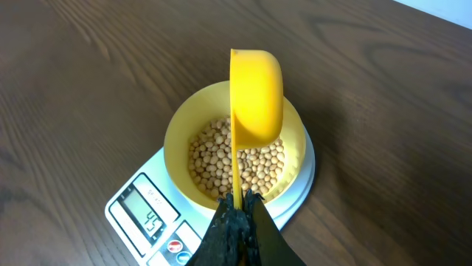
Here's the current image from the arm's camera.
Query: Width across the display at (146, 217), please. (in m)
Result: about 0.02 meters
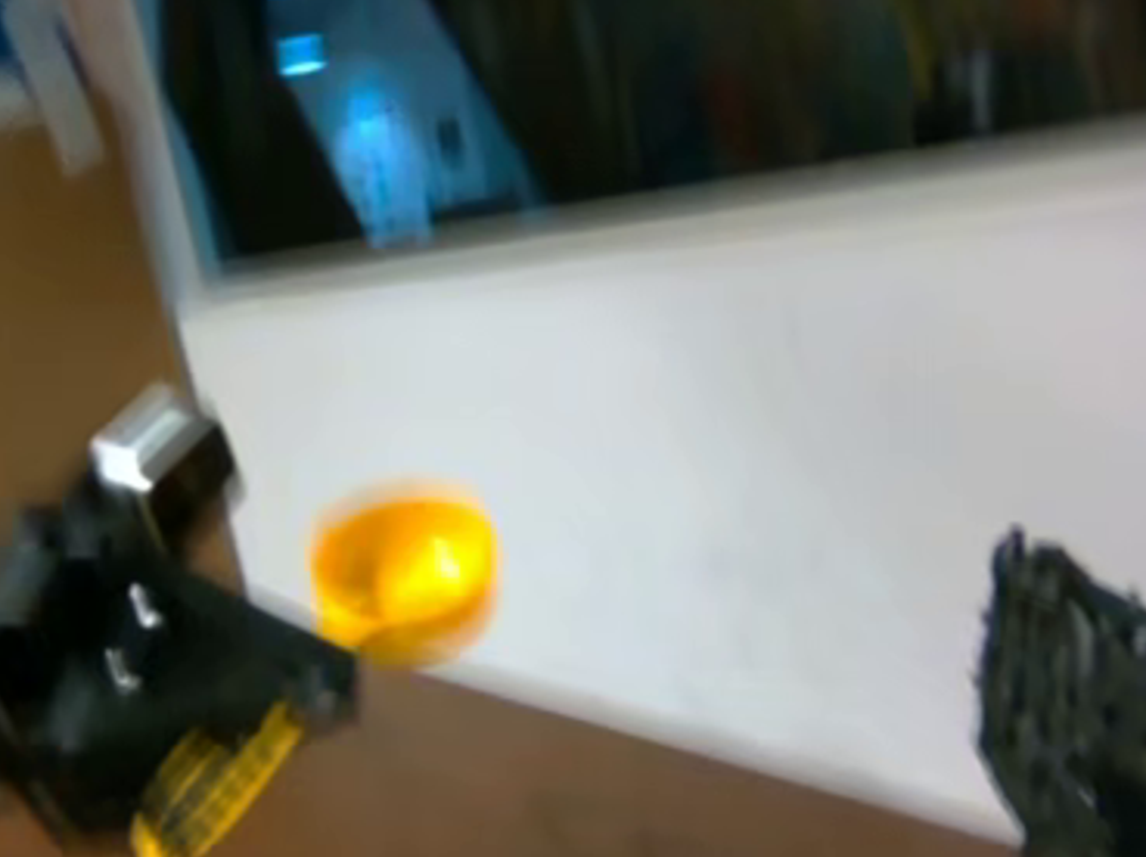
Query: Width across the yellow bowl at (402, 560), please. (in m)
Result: about 0.06 meters
